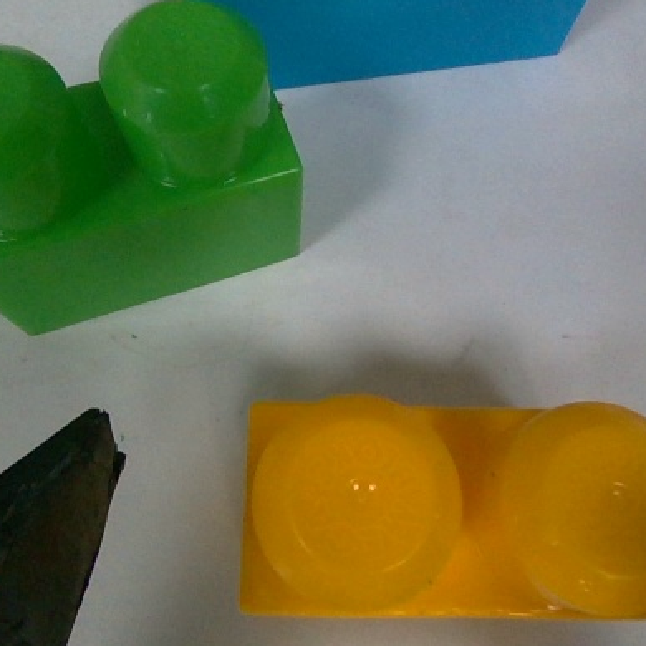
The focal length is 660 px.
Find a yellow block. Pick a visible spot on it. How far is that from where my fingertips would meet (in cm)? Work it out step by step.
Where the fingertips would meet: at (384, 434), depth ≈ 10.2 cm
Yellow block: at (391, 511), depth ≈ 7.8 cm
Ahead = object depth - fingertip depth = 7.8 - 10.2 = -2.4 cm
Right of the fingertips ≈ -0.1 cm
Down from the fingertips ≈ 0.5 cm
Straight-line distance = sqrt(ahead^2 + right^2 + down^2) = sqrt((-2.4)^2 + (-0.1)^2 + 0.5^2) = 2.5 cm
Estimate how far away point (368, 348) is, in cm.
14.4
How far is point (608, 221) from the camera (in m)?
0.16
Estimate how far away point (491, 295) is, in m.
0.15
